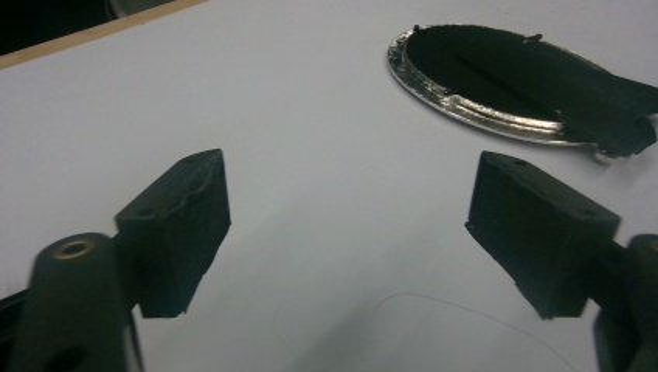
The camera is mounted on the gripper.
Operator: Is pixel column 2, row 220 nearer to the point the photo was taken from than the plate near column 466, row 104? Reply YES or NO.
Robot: YES.
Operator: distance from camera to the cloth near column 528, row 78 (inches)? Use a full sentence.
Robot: The cloth near column 528, row 78 lies at roughly 12.1 in from the camera.
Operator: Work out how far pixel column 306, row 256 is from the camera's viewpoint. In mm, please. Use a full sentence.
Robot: Pixel column 306, row 256 lies at roughly 196 mm from the camera.
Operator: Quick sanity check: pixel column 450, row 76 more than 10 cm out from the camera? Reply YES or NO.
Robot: YES.
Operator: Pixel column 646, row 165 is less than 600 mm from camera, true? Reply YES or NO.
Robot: YES.
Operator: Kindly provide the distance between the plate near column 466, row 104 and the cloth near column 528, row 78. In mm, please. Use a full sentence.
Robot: The actual distance between the plate near column 466, row 104 and the cloth near column 528, row 78 is close to 74 mm.
